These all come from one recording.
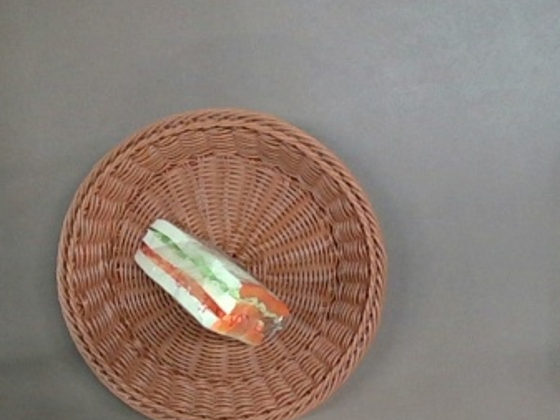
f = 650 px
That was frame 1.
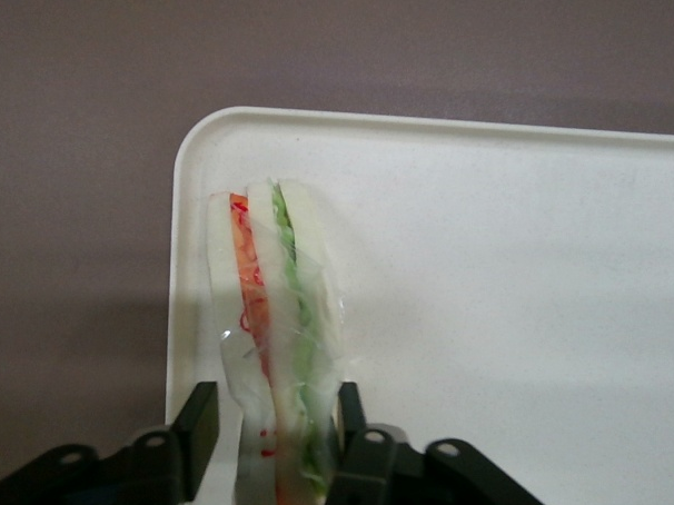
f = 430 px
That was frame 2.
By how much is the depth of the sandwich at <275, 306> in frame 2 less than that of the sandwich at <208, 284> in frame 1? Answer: 0.355 m.
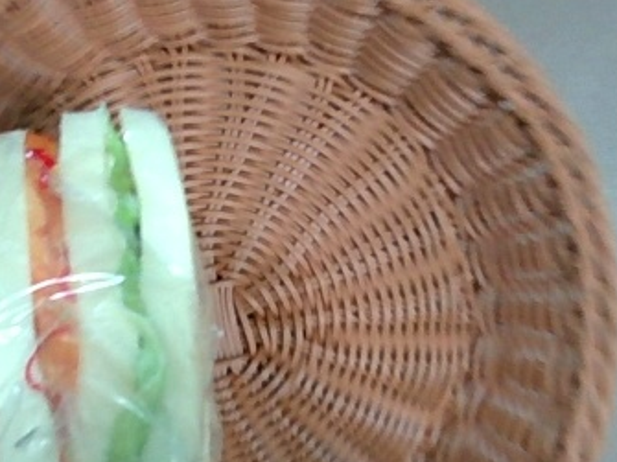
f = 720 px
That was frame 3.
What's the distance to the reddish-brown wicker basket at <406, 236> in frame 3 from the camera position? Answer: 0.290 m.
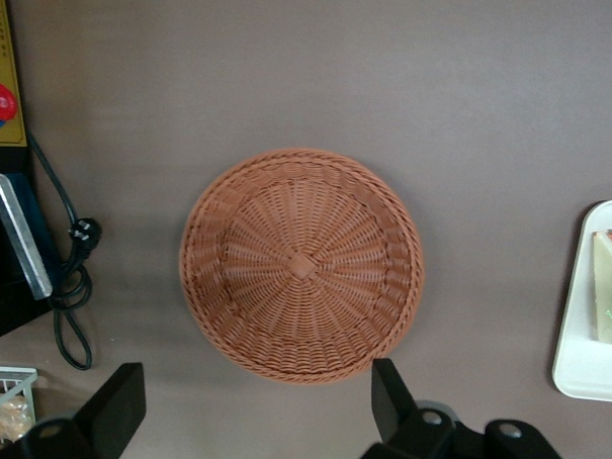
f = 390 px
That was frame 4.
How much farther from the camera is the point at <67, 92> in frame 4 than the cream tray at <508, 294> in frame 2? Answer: 0.287 m.
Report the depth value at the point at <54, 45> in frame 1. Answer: 0.608 m.
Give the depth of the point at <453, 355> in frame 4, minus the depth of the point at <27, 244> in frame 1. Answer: -0.090 m.
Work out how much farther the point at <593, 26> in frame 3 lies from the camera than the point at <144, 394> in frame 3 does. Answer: 0.179 m.
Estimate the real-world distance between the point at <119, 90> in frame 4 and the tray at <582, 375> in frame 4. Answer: 0.710 m.
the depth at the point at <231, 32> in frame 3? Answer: 0.266 m.
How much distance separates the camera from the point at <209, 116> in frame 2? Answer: 0.213 m.
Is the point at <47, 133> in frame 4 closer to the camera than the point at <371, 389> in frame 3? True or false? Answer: False.
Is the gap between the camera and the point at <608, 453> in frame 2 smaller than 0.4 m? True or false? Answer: True.
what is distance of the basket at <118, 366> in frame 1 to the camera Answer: 0.582 m.
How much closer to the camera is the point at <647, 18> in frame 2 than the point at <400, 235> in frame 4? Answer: 0.240 m.
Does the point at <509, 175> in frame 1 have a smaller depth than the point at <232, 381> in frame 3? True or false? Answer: False.
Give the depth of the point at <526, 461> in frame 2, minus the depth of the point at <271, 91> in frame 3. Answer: -0.046 m.
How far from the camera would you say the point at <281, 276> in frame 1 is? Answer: 0.613 m.
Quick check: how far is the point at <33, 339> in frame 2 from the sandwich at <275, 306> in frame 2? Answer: 0.163 m.
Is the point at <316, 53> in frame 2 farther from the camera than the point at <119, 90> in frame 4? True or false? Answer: False.
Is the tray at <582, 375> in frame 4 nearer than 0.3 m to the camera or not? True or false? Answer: False.
